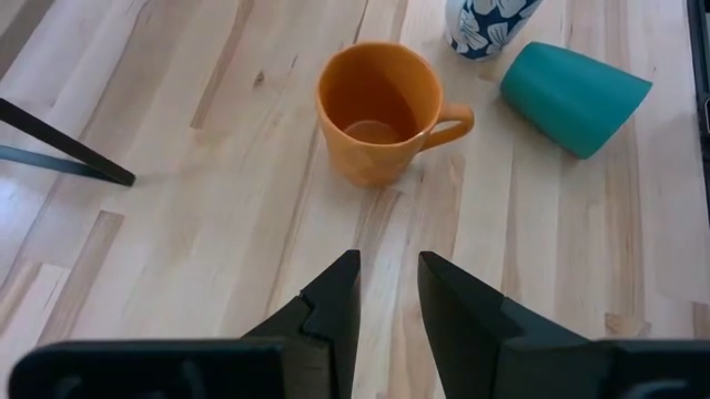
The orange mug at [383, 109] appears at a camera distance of 322 mm.
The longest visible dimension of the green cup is 101 mm.
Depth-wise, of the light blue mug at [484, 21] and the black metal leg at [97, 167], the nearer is the black metal leg.
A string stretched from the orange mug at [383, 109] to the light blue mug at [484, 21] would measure 121 mm.
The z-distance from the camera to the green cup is 290 mm.
